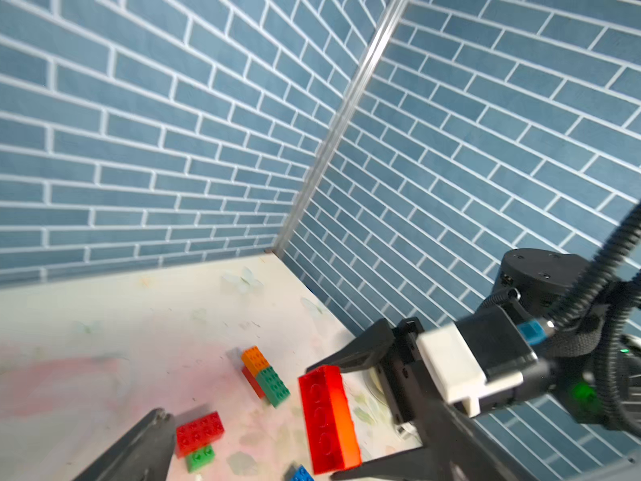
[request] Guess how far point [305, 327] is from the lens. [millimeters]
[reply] It's 703 millimeters away.
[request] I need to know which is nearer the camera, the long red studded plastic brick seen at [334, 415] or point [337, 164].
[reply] Should be the long red studded plastic brick seen at [334, 415].
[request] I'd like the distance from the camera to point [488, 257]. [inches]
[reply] That's 25.8 inches.
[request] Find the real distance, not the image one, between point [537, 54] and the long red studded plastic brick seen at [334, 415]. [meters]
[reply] roughly 0.743 meters
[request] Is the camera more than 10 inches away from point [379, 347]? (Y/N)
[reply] N
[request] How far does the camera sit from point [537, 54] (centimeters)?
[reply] 59.3 centimeters or so.
